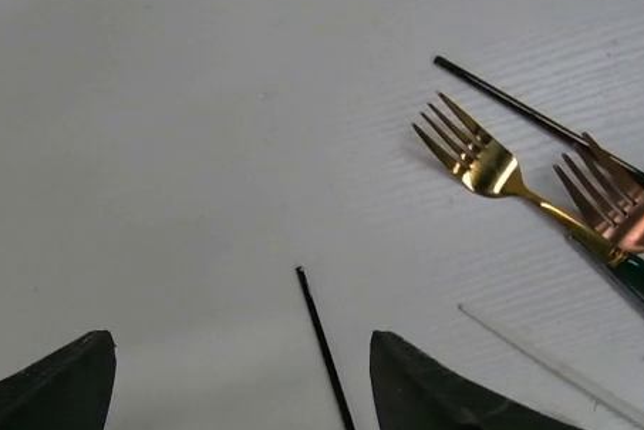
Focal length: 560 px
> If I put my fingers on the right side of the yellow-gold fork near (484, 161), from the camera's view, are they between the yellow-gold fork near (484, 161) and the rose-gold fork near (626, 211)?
Yes
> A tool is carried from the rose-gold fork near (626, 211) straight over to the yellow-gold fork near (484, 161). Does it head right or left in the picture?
Left
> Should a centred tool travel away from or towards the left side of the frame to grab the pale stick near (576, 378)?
Away from
